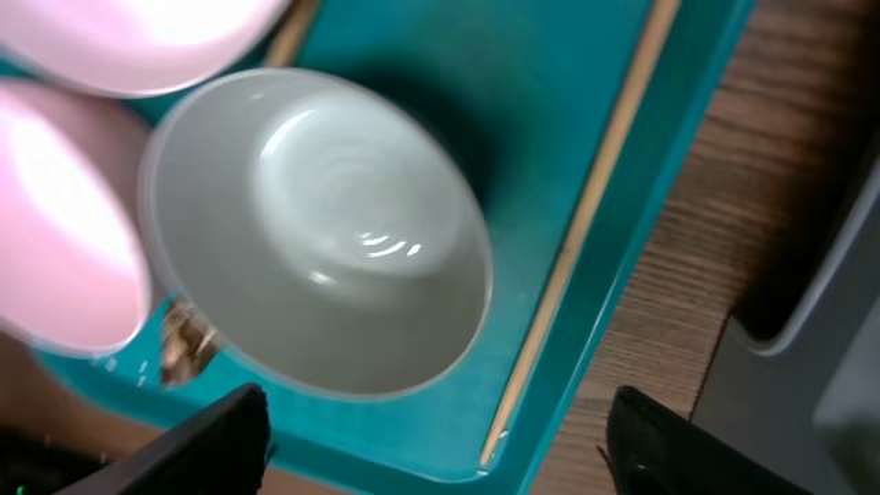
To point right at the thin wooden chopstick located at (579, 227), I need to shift 5.3 cm to the right and 0.8 cm up.
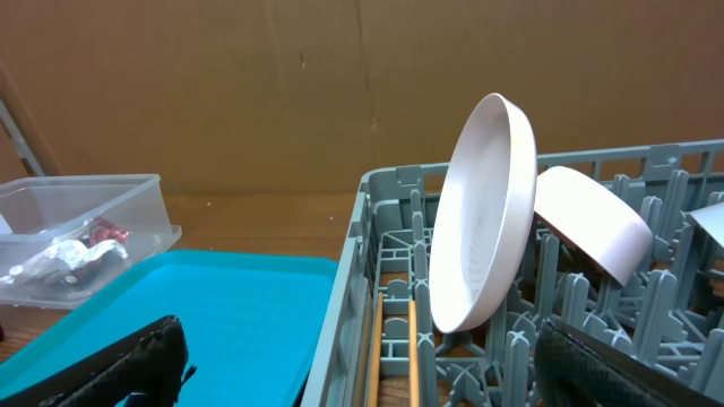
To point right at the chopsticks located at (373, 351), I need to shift 1.1 cm to the right and 16.4 cm down.
